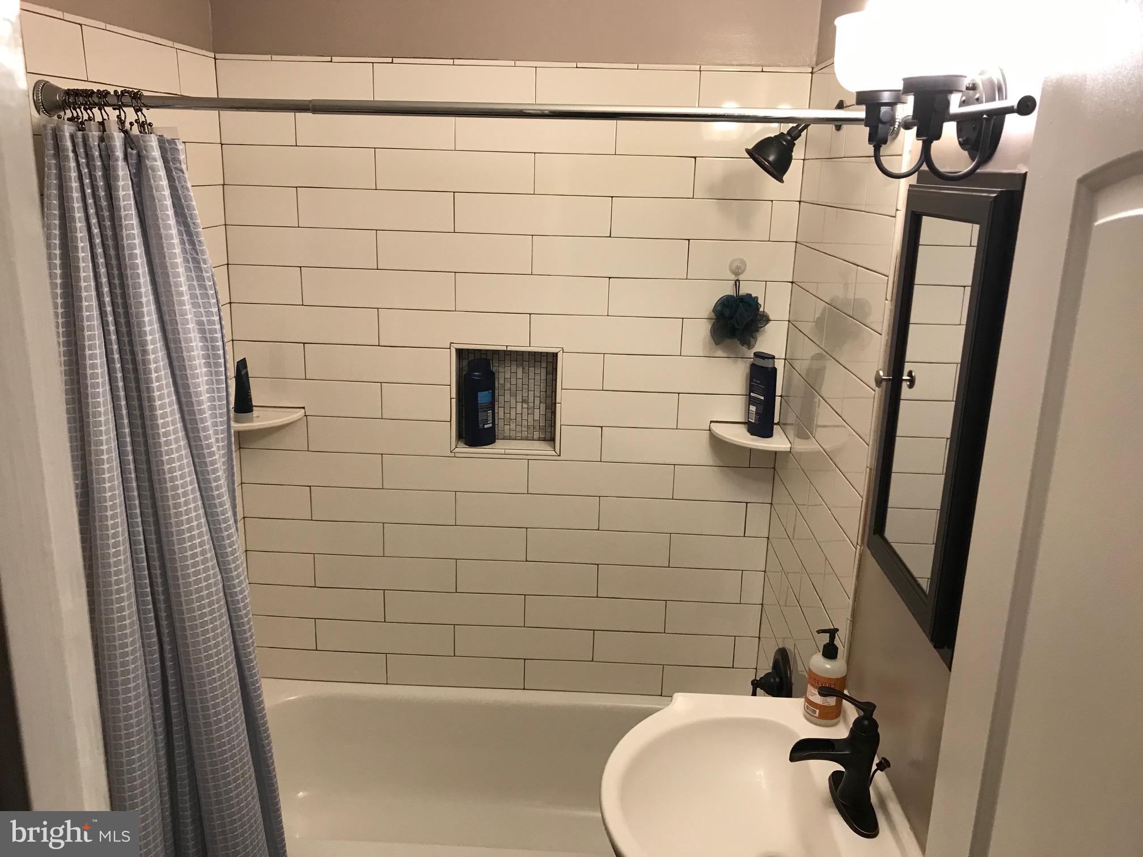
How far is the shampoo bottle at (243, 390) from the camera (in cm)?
238.7
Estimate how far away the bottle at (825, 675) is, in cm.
170.4
